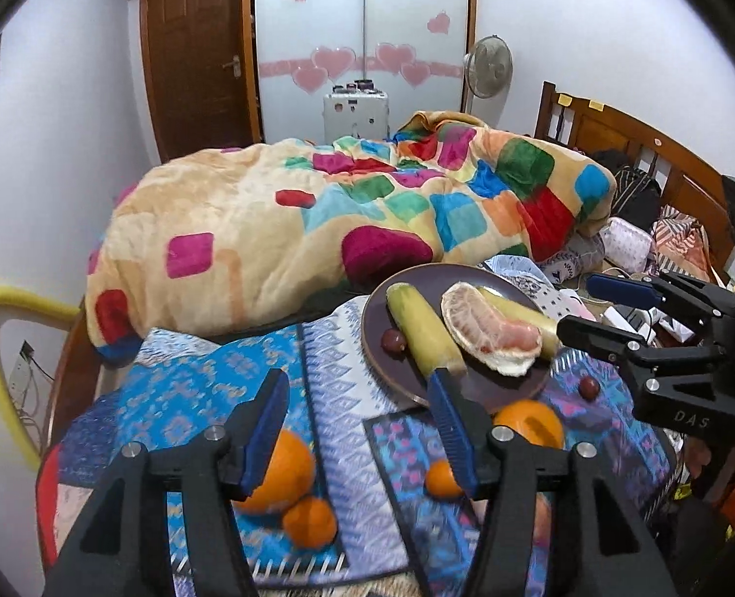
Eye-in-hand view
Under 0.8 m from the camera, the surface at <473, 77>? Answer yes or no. No.
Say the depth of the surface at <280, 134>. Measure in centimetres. 168.2 cm.
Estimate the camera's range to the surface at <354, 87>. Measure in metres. 1.414 m.
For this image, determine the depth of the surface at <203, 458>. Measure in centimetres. 6.2 cm.
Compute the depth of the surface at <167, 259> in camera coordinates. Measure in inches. 17.2 in.
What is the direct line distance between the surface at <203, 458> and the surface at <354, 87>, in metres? 1.836 m.
